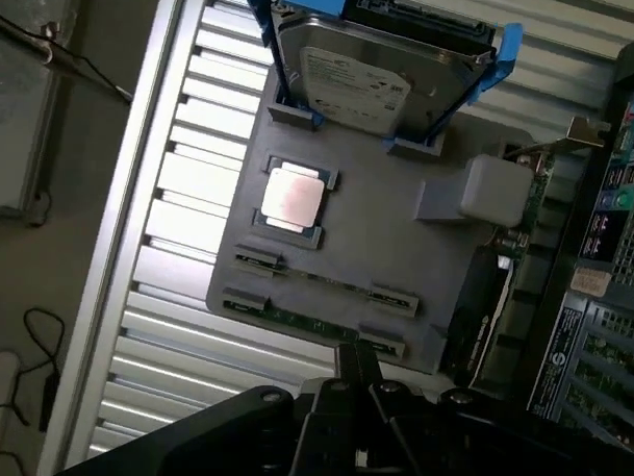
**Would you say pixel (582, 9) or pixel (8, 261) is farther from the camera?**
Pixel (8, 261).

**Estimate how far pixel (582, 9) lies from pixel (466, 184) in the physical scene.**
251 mm.

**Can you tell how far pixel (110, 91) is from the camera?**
620 mm.

